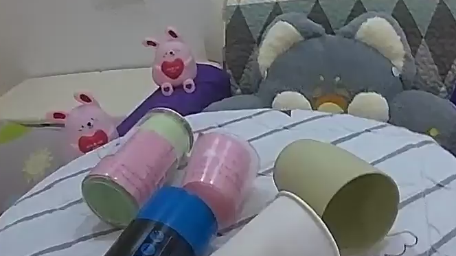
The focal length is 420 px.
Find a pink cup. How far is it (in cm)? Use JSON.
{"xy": [221, 172], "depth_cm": 37.7}
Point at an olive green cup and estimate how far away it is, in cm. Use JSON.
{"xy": [354, 197], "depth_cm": 35.5}
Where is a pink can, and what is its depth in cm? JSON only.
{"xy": [122, 181], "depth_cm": 37.7}
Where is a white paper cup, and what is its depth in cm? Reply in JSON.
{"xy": [286, 250], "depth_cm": 28.0}
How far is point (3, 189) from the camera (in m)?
1.18
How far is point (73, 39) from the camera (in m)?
1.59
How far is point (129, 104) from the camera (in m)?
1.30
